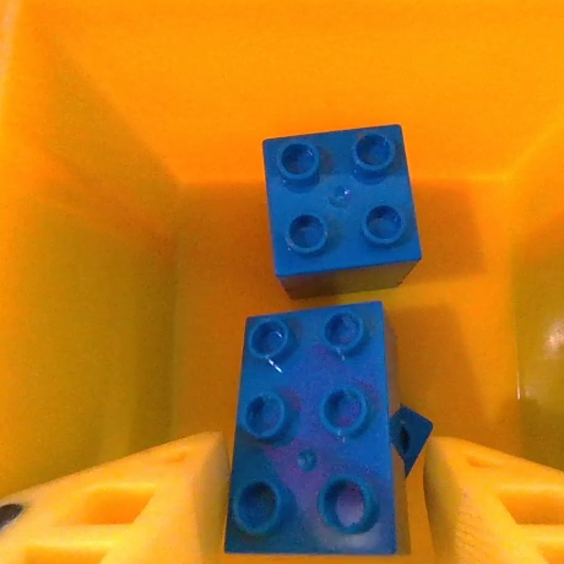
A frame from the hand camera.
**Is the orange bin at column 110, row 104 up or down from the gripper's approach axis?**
The gripper should go up.

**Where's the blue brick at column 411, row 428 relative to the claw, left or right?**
For the blue brick at column 411, row 428, it's right.

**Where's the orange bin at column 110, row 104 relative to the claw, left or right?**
For the orange bin, it's left.

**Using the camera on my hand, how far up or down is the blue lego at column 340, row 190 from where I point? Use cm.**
About 4.5 centimetres up.

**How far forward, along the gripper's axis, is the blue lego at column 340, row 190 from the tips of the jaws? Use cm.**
About 3.2 centimetres.

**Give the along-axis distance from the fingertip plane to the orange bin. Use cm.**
About 3.1 centimetres along the axis.

